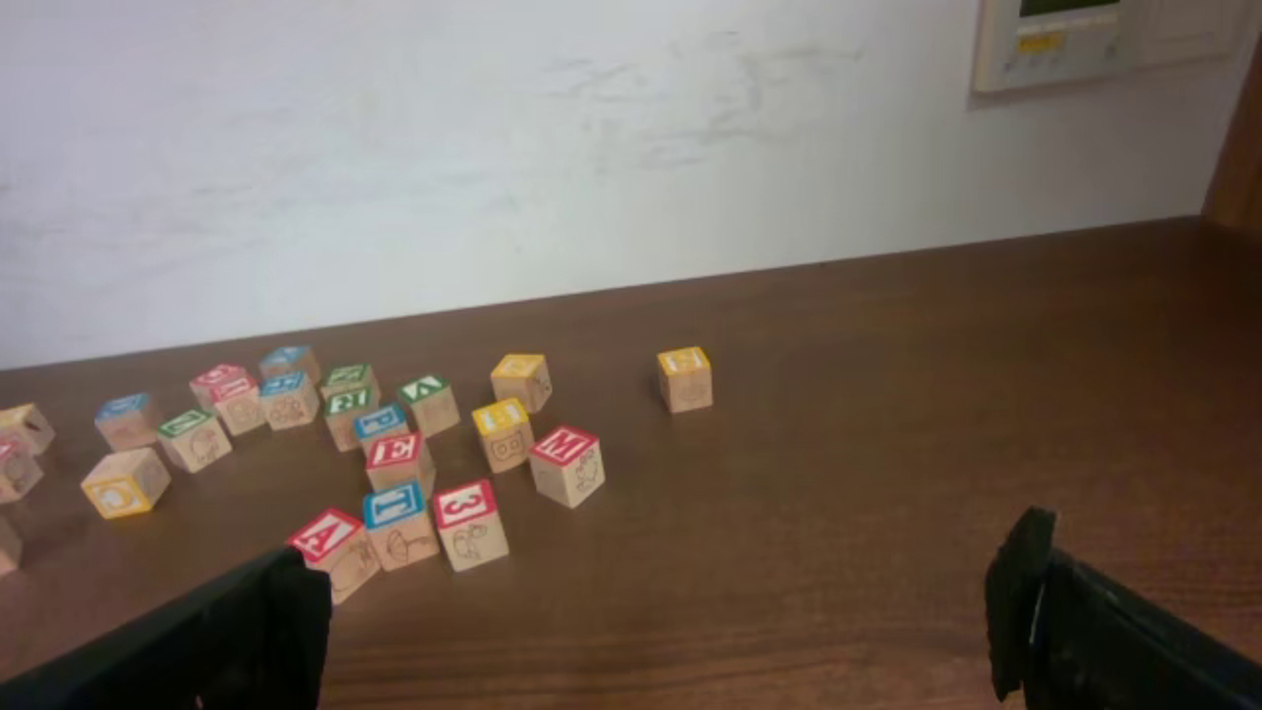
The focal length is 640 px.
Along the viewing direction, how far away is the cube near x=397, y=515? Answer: 33.0 cm
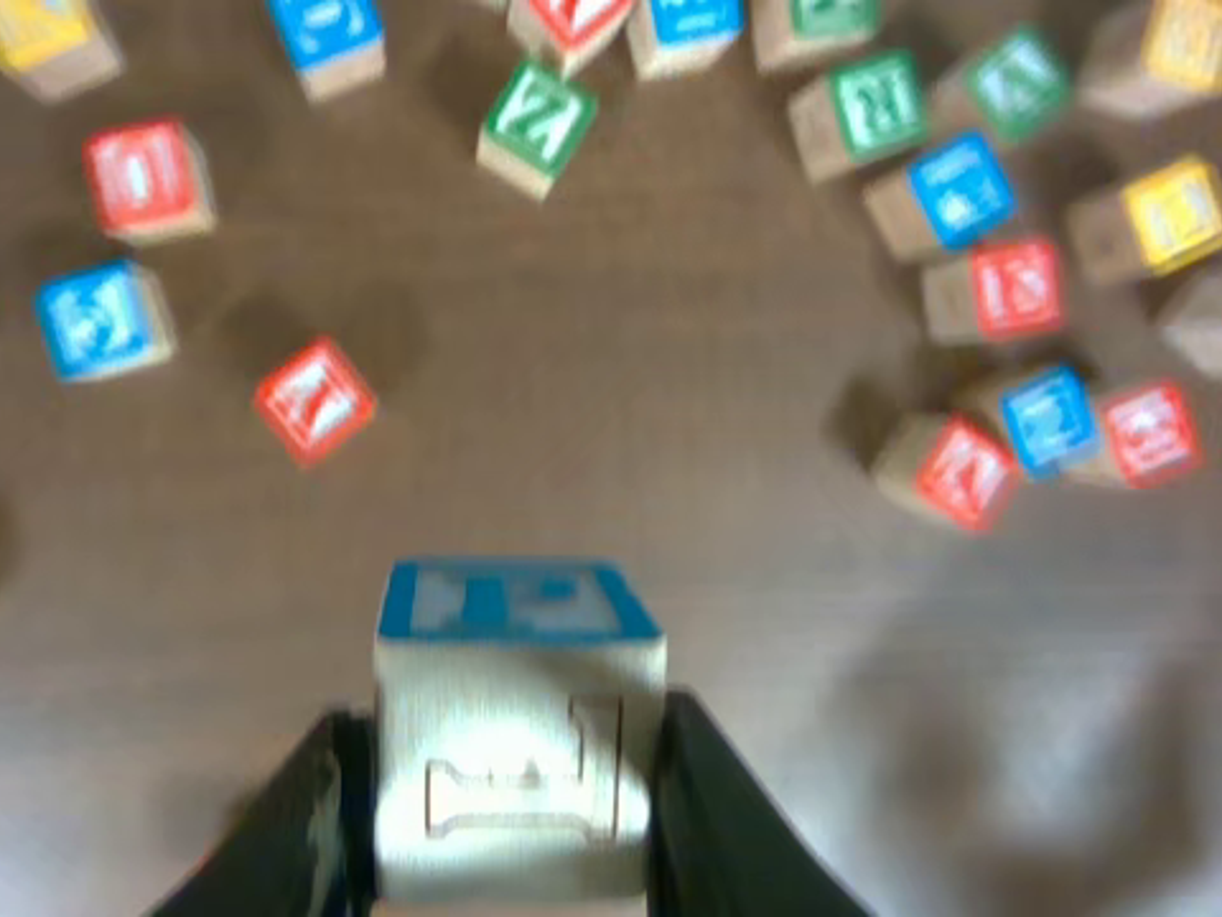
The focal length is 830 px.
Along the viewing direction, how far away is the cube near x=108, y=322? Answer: 27.4 cm
